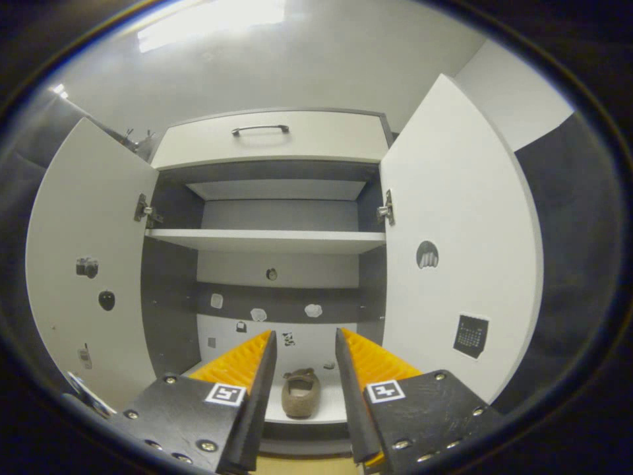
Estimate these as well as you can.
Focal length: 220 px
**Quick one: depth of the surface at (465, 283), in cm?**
The surface at (465, 283) sits about 14.7 centimetres away.

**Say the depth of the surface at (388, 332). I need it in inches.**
I'd estimate 11.7 inches.

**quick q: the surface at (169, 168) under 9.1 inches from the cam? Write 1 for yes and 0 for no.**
0

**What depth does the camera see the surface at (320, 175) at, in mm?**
That's 416 millimetres.

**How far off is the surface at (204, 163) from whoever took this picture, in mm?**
It's about 341 millimetres away.

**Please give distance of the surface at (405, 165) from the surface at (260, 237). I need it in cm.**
It comes to 26.1 centimetres.

